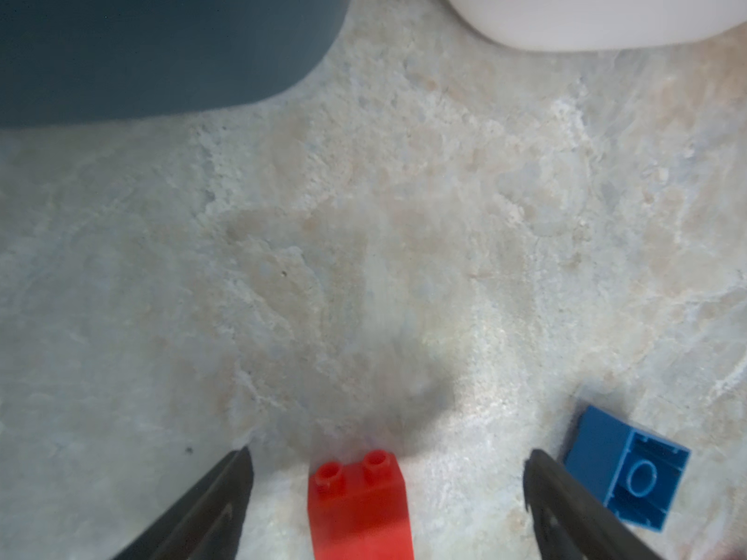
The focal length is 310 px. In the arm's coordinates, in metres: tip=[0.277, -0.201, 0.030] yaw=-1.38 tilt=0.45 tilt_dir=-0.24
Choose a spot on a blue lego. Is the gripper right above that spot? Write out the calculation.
Blue lego: at (625, 463)
Where the gripper would land: (372, 432)
Error right in the image ≈ 0.092 m
Error up in the image ≈ -0.012 m
Image right, in the arm's axes = (cos(yaw), sin(yaw)) = (cos(-1.38), sin(-1.38)) = (0.190, -0.982)
Image up, in the arm's axes = (-sin(yaw), cos(yaw)) = (0.982, 0.190)
Move = error right · image right + error up · image up = 0.092 · (0.190, -0.982) + (-0.012) · (0.982, 0.190) = (0.006, -0.093) m
Goal = tip + move = (0.277, -0.201) + (0.006, -0.093) = (0.283, -0.294) m
Length of the move = √(0.006² + (-0.093)²) = 0.093 m
Lined up (within 0.02 m)? 0.093 ≥ 0.02, so no
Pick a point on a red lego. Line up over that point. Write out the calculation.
Red lego: at (358, 512)
Where the gripper would land: (372, 432)
Error right in the image ≈ -0.007 m
Error up in the image ≈ -0.016 m
Image right, in the arm's axes = (cos(yaw), sin(yaw)) = (cos(-1.38), sin(-1.38)) = (0.190, -0.982)
Image up, in the arm's axes = (-sin(yaw), cos(yaw)) = (0.982, 0.190)
Move = error right · image right + error up · image up = -0.007 · (0.190, -0.982) + (-0.016) · (0.982, 0.190) = (-0.017, 0.004) m
Goal = tip + move = (0.277, -0.201) + (-0.017, 0.004) = (0.260, -0.197) m
Length of the move = √((-0.017)² + 0.004²) = 0.017 m
Lined up to begin with (within 0.02 m)? 0.017 < 0.02, so yes
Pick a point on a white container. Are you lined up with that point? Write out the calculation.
White container: at (526, 24)
Where the gripper would land: (372, 432)
Error right in the image ≈ 0.043 m
Error up in the image ≈ 0.124 m
Image right, in the arm's axes = (cos(yaw), sin(yaw)) = (cos(-1.38), sin(-1.38)) = (0.190, -0.982)
Image up, in the arm's axes = (-sin(yaw), cos(yaw)) = (0.982, 0.190)
Move = error right · image right + error up · image up = 0.043 · (0.190, -0.982) + 0.124 · (0.982, 0.190) = (0.130, -0.019) m
Goal = tip + move = (0.277, -0.201) + (0.130, -0.019) = (0.407, -0.220) m
Length of the move = √(0.130² + (-0.019)²) = 0.131 m
Lined up (within 0.02 m)? 0.131 ≥ 0.02, so no
